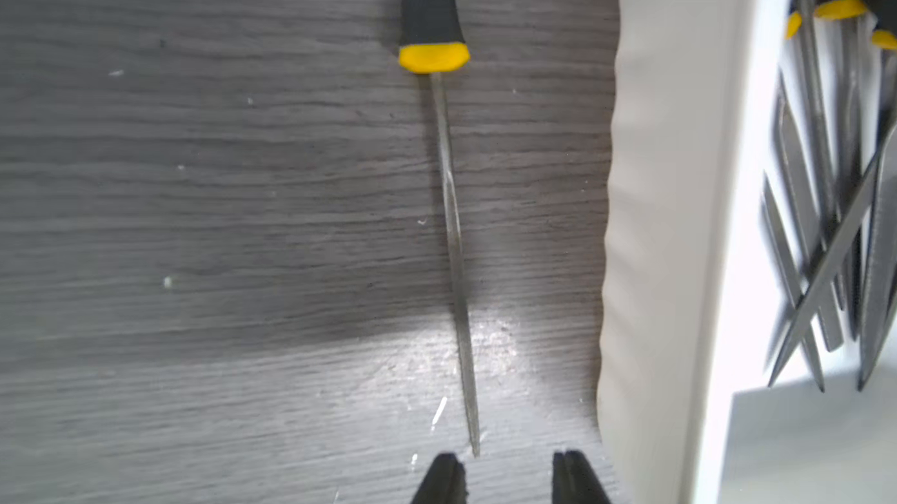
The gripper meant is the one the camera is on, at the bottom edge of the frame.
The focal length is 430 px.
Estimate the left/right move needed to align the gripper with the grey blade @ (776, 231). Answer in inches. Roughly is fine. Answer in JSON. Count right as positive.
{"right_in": 4}
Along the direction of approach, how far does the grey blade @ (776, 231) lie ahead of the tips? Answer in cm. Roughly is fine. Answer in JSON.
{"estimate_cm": 7}
